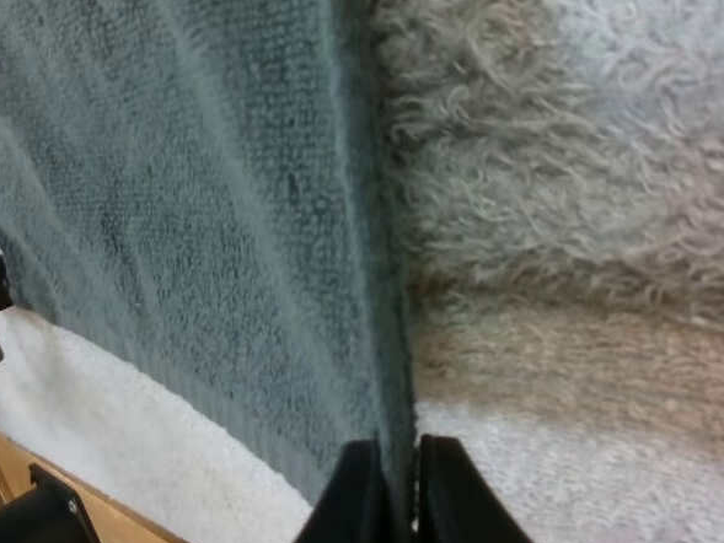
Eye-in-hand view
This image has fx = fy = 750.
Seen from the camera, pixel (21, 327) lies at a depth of 35.8 centimetres.
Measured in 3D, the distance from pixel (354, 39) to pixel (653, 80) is 4.4 centimetres.
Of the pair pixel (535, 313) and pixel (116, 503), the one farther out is pixel (116, 503).
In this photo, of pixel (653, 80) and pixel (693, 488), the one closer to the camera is pixel (653, 80).
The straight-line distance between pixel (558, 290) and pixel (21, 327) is 30.3 centimetres.
